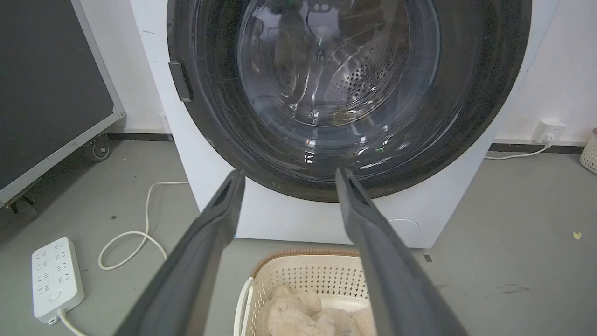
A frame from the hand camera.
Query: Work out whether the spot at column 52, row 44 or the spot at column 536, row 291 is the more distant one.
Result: the spot at column 52, row 44
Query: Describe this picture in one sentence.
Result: Two dark gripper fingers reach toward a white front-loading washing machine on a grey floor, with a basket of fluffy beige material in front of it and a white power strip to the left.
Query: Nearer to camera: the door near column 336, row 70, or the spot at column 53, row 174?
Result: the door near column 336, row 70
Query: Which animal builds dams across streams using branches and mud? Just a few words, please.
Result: The beaver
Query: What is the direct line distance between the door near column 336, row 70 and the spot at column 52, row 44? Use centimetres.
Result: 95 centimetres
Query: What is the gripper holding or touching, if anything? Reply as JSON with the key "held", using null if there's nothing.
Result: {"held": null}
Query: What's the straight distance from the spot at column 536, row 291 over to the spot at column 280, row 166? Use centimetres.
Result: 69 centimetres
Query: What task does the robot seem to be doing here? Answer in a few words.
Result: Loading or unloading laundry
